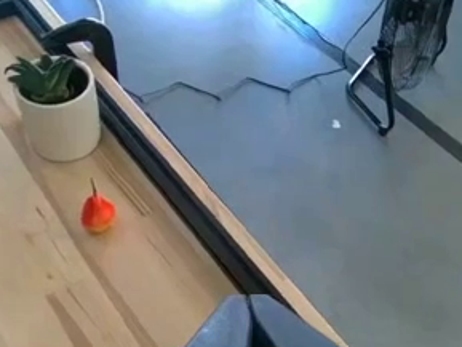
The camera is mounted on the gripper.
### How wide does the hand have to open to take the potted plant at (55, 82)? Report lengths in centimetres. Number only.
7.0

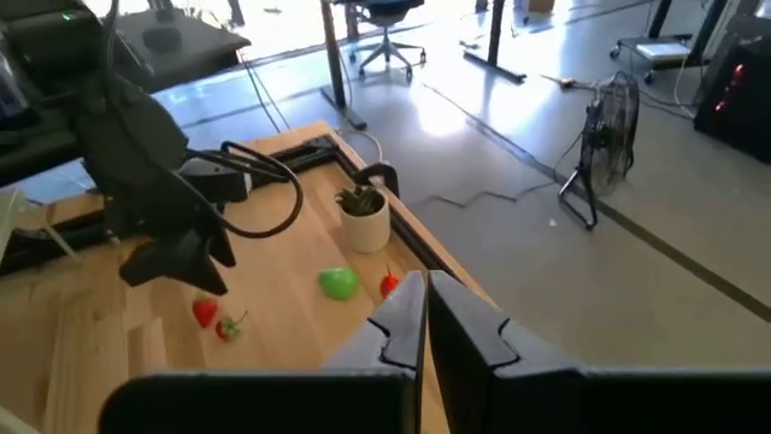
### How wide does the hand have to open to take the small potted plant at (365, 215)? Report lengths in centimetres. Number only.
7.0

